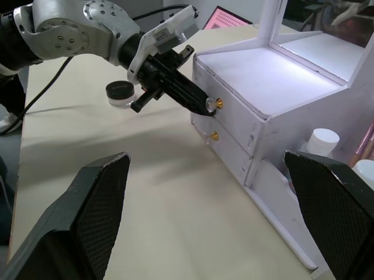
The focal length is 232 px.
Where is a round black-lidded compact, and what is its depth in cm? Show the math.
Position in the image: (119, 93)
Endpoints: (120, 107), (123, 80)
Apparent size = √((123 − 120)² + (107 − 80)²) = 27 px
Physical size ≈ 5.3 cm
Depth = focal length × physical size / apparent size = 232 × 5.3 / 27 = 45.5 cm
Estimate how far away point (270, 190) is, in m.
0.25
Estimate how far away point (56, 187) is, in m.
0.29
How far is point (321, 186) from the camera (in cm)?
7.6
